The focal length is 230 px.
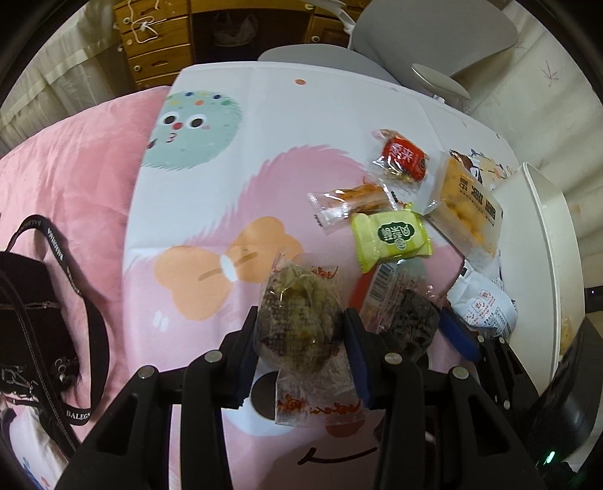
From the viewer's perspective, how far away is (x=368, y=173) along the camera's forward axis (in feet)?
0.67

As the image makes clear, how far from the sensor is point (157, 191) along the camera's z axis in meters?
0.17

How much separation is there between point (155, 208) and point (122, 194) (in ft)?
0.70

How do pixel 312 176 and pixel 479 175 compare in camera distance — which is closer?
pixel 312 176

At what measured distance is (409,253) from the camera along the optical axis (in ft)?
0.58

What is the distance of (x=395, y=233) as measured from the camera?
0.17 meters

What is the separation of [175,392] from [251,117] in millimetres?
232

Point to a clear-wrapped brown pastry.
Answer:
(297,323)

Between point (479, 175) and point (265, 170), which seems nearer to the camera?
point (265, 170)

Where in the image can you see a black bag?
(34, 320)

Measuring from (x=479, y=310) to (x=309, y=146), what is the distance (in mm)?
214

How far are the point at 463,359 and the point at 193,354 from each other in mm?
247

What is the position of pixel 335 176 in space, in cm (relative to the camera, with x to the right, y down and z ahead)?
(3.2, -7.1, 19.8)

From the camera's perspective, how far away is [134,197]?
16.2cm

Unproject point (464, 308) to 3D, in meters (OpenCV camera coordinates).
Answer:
(0.139, 0.044, 0.157)

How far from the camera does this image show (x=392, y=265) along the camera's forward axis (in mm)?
186

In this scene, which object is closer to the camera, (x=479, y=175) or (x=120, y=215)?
(x=479, y=175)

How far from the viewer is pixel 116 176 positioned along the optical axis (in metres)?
0.28

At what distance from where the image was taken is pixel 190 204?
0.554ft
